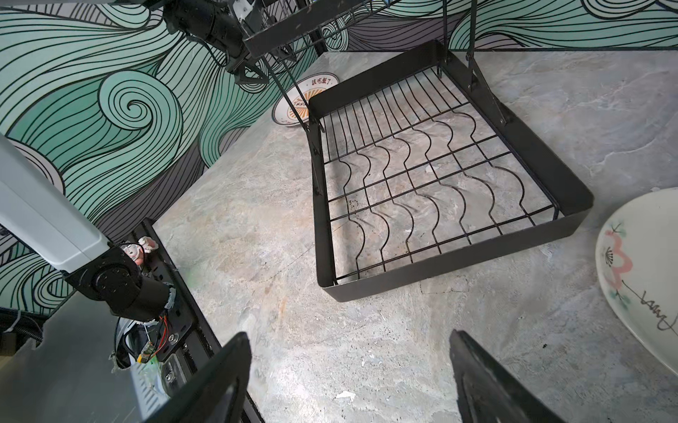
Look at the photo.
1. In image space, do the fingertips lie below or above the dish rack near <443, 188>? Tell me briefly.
The fingertips appear below the dish rack near <443, 188> in the photo.
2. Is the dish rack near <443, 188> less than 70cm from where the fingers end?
Yes.
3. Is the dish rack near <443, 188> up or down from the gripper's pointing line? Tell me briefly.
Move the gripper down.
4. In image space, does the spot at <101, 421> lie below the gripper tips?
Yes.
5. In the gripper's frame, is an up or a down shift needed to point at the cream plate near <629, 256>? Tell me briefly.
Go down.
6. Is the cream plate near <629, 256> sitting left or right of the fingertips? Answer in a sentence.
To reach the cream plate near <629, 256>, the hand has to go right.
